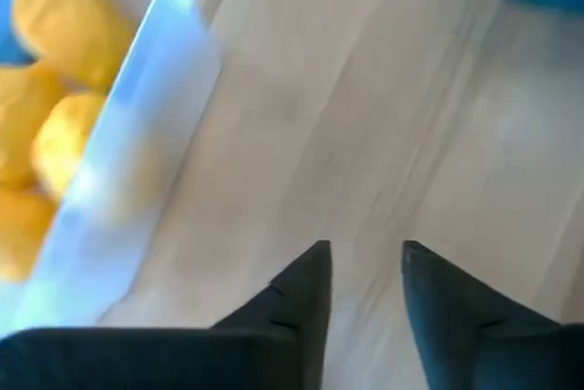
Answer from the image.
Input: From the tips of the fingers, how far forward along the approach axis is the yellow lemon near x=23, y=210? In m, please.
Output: Estimated 0.05 m.
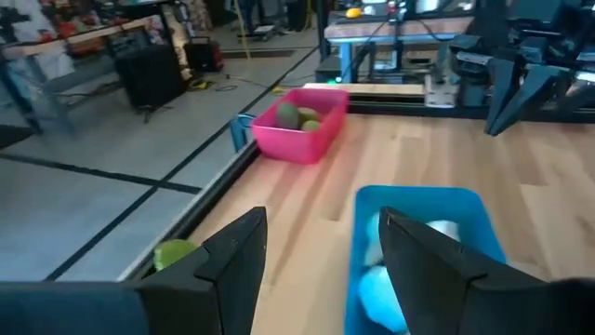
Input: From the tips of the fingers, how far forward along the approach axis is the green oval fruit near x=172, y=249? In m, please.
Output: Estimated 0.18 m.
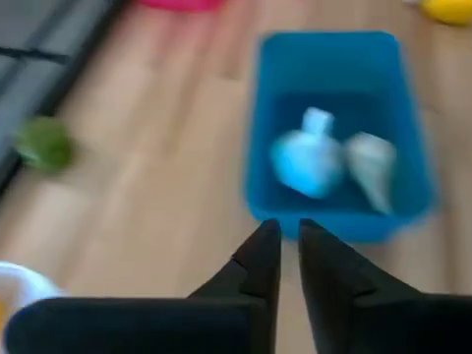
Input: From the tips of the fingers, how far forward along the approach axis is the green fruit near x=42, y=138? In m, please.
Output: Estimated 0.18 m.
